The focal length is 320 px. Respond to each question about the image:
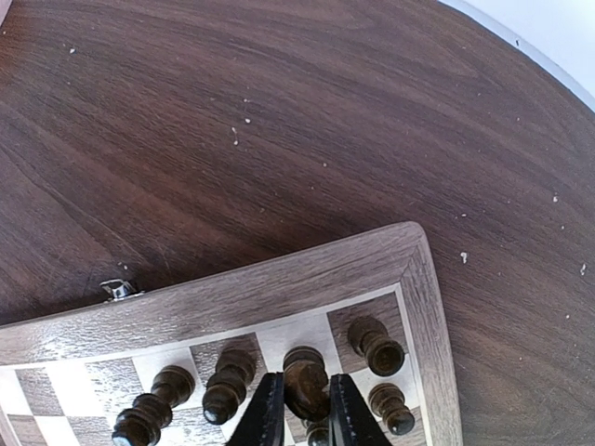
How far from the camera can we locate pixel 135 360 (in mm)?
121

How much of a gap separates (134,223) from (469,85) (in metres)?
0.210

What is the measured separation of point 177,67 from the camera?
0.512 feet

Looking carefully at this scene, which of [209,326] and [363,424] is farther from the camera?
[209,326]

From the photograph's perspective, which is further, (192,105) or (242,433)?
(192,105)

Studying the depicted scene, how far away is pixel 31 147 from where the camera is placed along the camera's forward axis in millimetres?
148

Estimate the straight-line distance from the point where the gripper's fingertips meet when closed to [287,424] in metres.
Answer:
0.049

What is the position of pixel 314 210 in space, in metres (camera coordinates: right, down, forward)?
(0.006, -0.005, 0.154)

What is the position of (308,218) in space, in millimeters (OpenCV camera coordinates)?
(3, -1, 154)

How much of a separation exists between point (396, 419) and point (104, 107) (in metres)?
0.215

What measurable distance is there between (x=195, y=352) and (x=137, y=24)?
0.643 feet

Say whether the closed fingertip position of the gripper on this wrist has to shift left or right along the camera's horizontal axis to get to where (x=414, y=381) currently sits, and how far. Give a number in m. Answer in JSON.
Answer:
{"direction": "right", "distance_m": 0.050}

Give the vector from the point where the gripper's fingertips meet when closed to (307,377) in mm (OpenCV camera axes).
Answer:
(0, -9, -8)

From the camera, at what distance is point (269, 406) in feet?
0.238

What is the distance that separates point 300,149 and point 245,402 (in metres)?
0.121

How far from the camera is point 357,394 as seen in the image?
3.02 inches

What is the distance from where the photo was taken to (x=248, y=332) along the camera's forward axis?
125mm

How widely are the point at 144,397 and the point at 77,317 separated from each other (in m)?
0.063

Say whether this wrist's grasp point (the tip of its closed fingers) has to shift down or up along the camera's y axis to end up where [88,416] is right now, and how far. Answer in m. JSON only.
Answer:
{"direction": "down", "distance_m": 0.048}

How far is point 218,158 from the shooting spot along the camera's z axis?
0.504ft

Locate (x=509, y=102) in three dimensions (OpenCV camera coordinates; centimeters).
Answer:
(13.6, -7.7, 16.6)

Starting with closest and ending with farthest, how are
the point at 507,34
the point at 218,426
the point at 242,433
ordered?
the point at 242,433 → the point at 218,426 → the point at 507,34

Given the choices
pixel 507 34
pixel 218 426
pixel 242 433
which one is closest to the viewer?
pixel 242 433

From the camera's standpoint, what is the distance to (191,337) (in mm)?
123

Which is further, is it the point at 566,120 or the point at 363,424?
the point at 566,120

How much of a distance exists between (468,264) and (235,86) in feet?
0.522

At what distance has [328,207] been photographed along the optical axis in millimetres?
155
